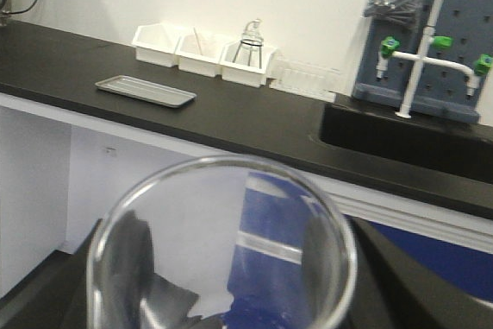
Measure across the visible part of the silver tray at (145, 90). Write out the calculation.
Real size ≈ 24.5 cm
Opposite edges: (103, 80), (188, 101)
Apparent size = √((188 - 103)² + (101 - 80)²) = 88 px
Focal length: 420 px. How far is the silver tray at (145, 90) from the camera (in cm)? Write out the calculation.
Depth = focal length × real size / apparent size = 420 × 24.5 / 88 = 116.9 cm
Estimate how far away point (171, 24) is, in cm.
167.8
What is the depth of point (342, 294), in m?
0.086
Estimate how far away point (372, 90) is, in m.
1.479
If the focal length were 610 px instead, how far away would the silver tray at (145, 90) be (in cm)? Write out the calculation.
Depth = focal length × real size / apparent size = 610 × 24.5 / 88 = 169.8 cm
